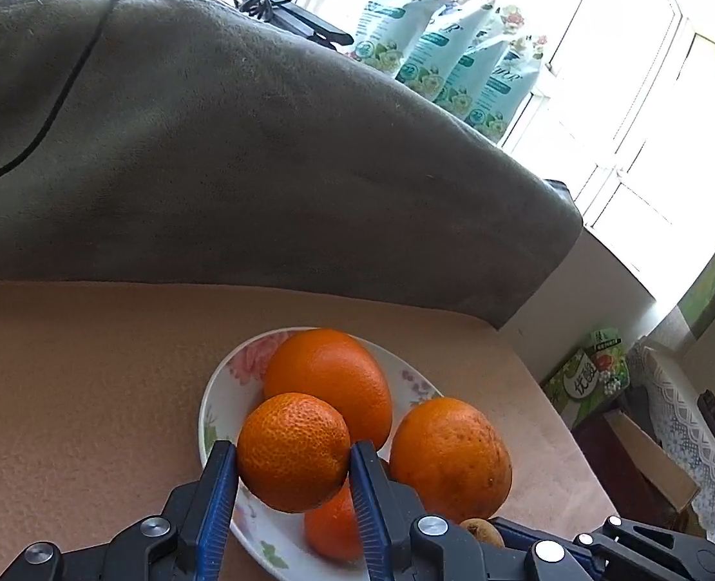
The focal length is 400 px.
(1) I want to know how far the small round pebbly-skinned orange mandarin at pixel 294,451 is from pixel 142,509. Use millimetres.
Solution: 102 millimetres.
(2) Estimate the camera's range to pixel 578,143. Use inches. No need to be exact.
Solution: 59 inches.
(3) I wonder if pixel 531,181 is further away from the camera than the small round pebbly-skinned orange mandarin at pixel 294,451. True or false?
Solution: True.
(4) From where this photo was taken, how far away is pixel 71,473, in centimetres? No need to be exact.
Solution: 13 centimetres.
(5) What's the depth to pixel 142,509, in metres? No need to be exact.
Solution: 0.14 metres.
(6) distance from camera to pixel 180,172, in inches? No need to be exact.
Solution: 7 inches.
